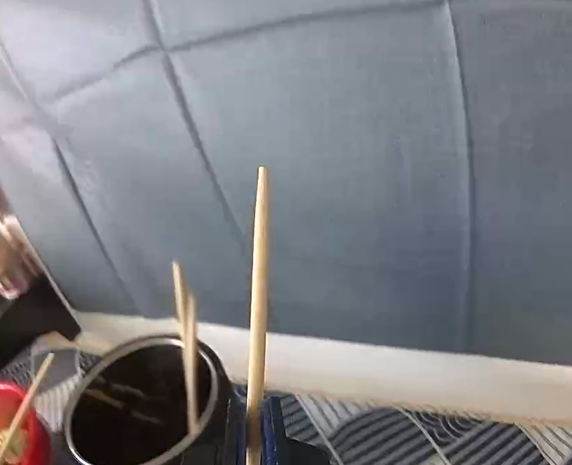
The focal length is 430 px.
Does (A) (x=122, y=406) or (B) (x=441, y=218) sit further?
(B) (x=441, y=218)

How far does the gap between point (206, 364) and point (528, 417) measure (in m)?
0.29

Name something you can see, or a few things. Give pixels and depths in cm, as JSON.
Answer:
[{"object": "cup", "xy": [143, 421], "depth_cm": 26.2}]

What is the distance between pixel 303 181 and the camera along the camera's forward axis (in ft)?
1.09

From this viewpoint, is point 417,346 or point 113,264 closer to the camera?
point 417,346

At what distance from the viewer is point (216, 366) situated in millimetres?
226

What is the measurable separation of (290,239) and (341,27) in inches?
7.29

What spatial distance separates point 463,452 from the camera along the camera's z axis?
294 mm

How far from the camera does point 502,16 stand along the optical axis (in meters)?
0.21

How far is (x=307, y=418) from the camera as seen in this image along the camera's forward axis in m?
0.36

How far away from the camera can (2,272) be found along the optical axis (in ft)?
1.79

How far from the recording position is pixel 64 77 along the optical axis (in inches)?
13.95

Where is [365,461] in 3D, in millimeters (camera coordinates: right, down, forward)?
(70, 185, 309)

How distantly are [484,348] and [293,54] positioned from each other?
29.6 centimetres

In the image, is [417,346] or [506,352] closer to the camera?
[506,352]

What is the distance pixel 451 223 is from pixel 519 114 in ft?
0.33

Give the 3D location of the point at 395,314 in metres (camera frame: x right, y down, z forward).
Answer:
(0.100, 0.073, 0.374)

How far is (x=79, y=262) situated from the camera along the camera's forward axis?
0.53 m
